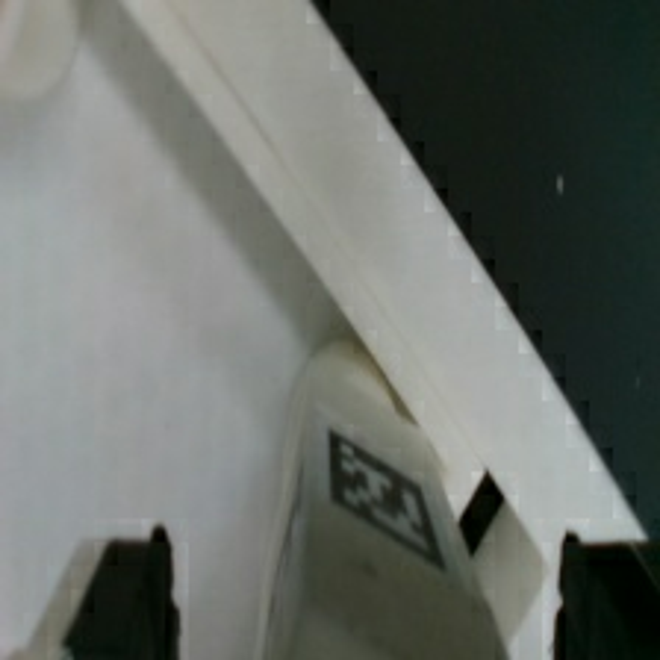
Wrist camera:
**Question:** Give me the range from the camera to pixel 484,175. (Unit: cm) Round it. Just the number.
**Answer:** 14

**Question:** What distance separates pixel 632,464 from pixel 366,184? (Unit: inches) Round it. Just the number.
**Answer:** 4

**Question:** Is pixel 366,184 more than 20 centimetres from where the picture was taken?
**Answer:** no

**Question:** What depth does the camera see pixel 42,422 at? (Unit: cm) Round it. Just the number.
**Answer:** 14

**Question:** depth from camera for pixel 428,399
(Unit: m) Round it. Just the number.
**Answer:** 0.12

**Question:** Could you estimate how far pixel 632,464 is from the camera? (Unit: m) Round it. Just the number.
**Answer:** 0.15

